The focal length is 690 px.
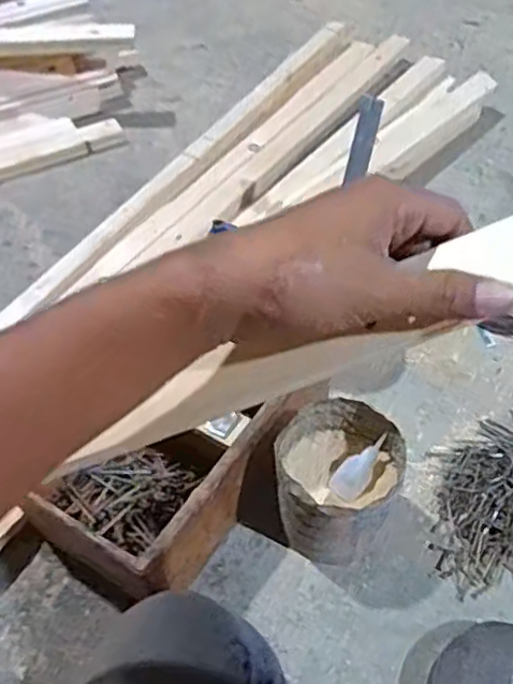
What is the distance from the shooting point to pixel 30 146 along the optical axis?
116.9 centimetres

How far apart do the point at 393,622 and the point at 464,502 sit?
0.16m

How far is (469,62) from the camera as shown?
4.461ft

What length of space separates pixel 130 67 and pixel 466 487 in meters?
0.98

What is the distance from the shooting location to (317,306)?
0.929 ft

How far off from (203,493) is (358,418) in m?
0.18

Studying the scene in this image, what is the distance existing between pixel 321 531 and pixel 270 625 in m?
0.12

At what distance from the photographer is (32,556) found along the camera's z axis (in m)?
0.77

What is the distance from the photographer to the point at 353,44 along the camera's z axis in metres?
1.30

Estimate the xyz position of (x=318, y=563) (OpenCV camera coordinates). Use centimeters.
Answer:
(6.9, 24.4, 72.8)

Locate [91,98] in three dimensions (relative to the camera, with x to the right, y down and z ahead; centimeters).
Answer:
(-25.8, -38.8, 123.6)

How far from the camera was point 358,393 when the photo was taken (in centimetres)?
88.2

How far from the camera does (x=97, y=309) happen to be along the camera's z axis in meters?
0.29

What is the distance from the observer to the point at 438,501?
2.512 ft

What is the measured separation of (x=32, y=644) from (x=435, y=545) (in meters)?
0.43

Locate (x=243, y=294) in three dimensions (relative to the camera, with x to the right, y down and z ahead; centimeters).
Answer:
(-0.4, -1.7, 28.3)

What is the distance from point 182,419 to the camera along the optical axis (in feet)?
1.21
